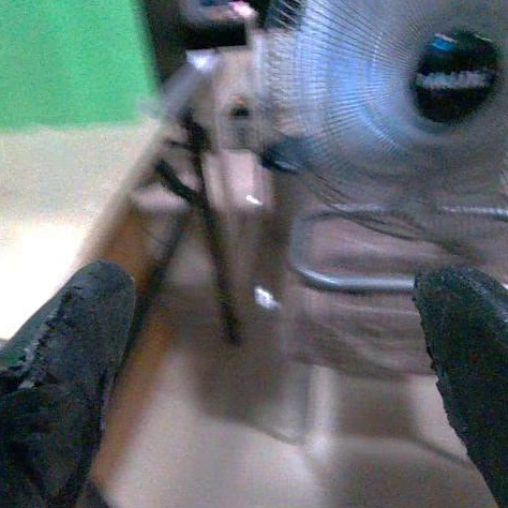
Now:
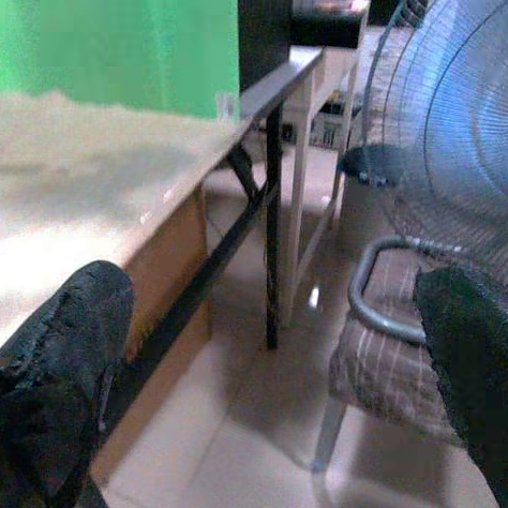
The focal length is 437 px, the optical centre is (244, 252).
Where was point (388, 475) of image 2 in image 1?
[364, 426]
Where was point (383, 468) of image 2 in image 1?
[358, 422]
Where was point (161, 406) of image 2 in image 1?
[139, 423]
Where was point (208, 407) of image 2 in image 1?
[185, 412]
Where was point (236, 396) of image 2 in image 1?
[210, 394]
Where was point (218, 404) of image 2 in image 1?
[194, 406]
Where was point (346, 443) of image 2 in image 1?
[321, 408]
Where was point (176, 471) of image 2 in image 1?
[168, 479]
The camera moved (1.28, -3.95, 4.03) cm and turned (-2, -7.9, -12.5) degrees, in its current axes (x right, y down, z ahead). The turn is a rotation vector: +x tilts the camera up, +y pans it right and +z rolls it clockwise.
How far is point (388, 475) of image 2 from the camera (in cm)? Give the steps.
Match in image 1: (364, 426)
Lens distortion: small
With the camera's turn undone = (364, 426) rotated by (2, 7.9, 12.5) degrees = (388, 445)
Disparity in y = 445 - 475 = -30 px
Pixels from centre = 445 - 252 = 193 px
Depth = (focal length * move down - pixels from centre * move ahead) / disparity = (437 * (-3.95) - 193 * 4.03) / (-30) = (-1726.15 - 777.79) / (-30) = -2503.94 / (-30) = 83.5 cm
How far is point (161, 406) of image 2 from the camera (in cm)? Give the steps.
Match in image 1: (139, 423)
Lens distortion: small
With the camera's turn undone = (139, 423) rotated by (2, 7.9, 12.5) degrees = (170, 382)
Disparity in y = 382 - 406 = -24 px
Pixels from centre = 382 - 252 = 130 px
Depth = (focal length * move down - pixels from centre * move ahead) / disparity = (437 * (-3.95) - 130 * 4.03) / (-24) = (-1726.15 - 523.9) / (-24) = -2250.05 / (-24) = 93.8 cm
